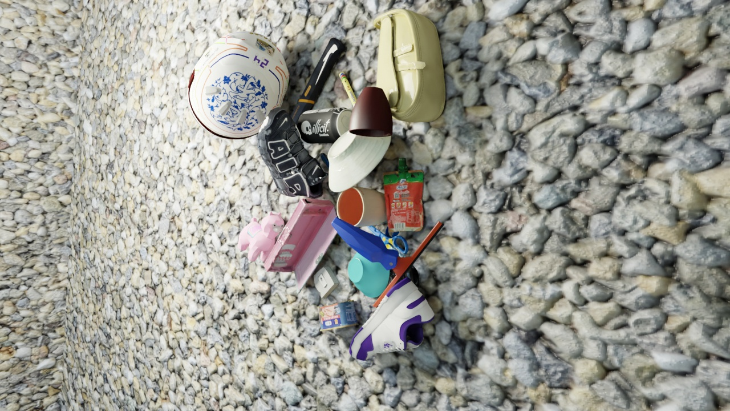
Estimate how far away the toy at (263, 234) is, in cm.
142.2
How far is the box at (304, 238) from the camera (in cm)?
127.2
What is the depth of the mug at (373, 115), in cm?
105.0
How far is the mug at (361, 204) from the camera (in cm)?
113.1
